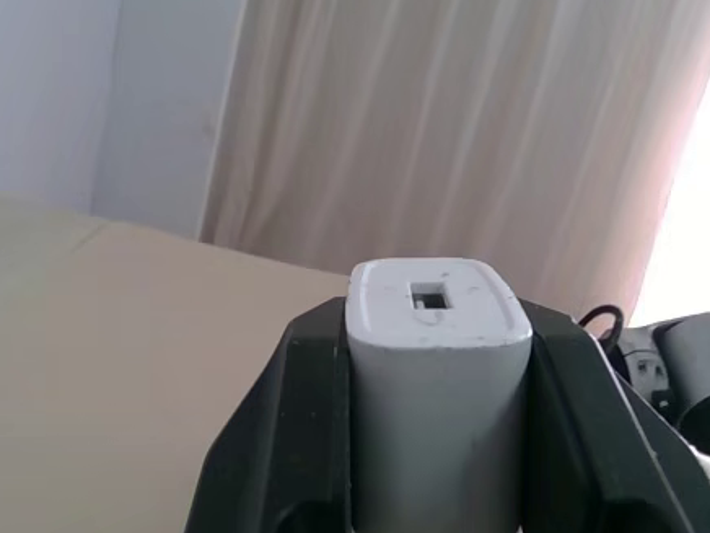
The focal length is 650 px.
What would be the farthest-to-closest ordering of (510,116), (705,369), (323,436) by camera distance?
(510,116) > (705,369) > (323,436)

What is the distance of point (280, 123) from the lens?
1431mm

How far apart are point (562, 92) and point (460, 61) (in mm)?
231

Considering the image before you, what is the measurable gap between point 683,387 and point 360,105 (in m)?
1.145

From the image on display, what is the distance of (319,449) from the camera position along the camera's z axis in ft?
0.200

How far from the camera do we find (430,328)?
0.074m

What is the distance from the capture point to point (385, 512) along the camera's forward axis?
0.251 feet

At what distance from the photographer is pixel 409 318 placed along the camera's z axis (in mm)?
77

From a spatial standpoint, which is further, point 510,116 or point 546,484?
point 510,116

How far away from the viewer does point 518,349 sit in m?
0.072

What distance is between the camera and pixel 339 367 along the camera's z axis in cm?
7.3

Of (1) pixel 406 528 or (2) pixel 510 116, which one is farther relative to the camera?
(2) pixel 510 116

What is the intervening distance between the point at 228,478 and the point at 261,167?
144.7cm

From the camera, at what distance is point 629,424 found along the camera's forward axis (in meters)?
0.064

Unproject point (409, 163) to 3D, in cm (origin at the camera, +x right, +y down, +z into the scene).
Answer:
(12.2, -22.9, 143.6)

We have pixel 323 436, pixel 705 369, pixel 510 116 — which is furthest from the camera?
pixel 510 116

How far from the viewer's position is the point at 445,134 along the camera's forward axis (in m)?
1.411

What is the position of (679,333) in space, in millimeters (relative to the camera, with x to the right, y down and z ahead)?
(186, 38, 363)

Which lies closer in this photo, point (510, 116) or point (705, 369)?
point (705, 369)

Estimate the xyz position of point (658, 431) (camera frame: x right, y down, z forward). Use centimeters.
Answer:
(3.1, 1.7, 6.4)

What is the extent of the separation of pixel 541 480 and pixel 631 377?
319 millimetres

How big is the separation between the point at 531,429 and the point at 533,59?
1407mm
